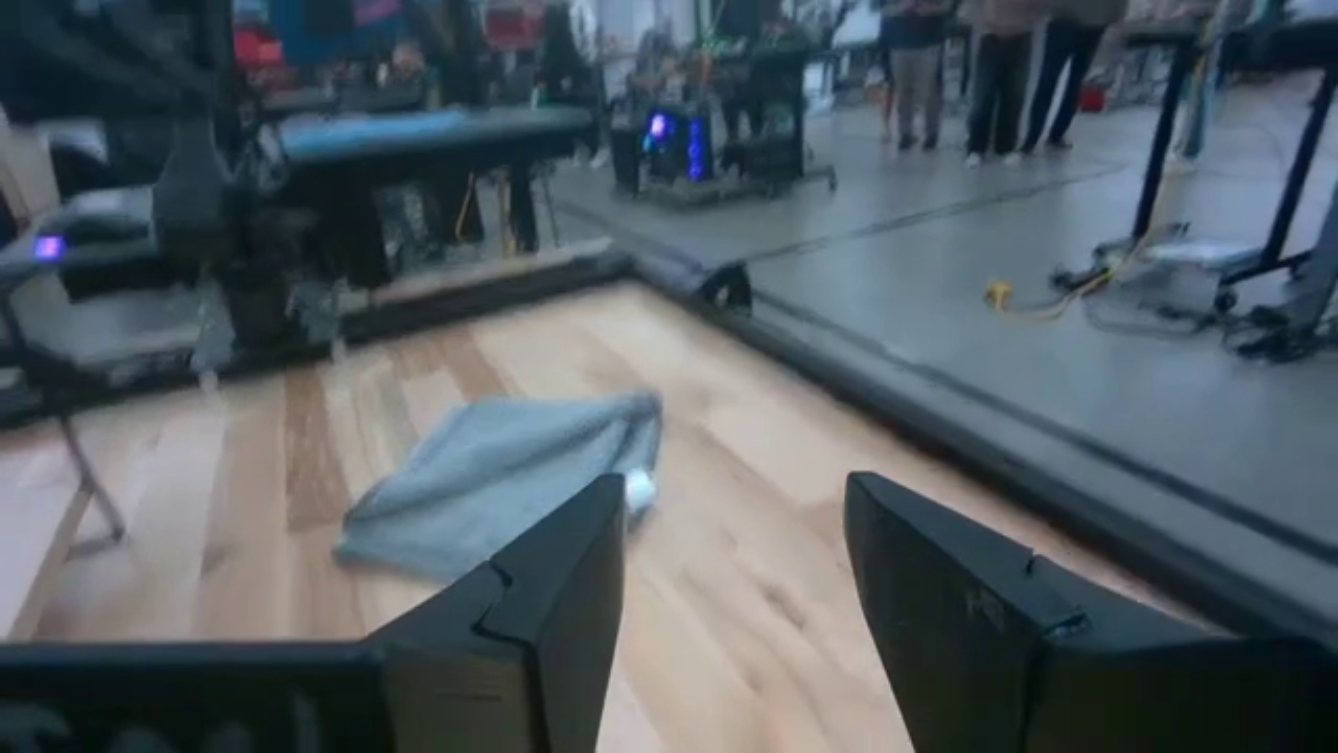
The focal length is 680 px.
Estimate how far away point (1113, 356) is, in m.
2.368
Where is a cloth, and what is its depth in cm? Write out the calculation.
Location: (513, 452)
Edge pixels: (340, 559), (641, 391)
Size in the image = sqrt((641 - 340)^2 + (559 - 391)^2) = 345 px
Physical size ≈ 21.0 cm
Depth = focal length * physical size / size in the image = 680 * 21.0 / 345 = 41.4 cm
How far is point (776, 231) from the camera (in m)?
4.023
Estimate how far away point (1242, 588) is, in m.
0.287
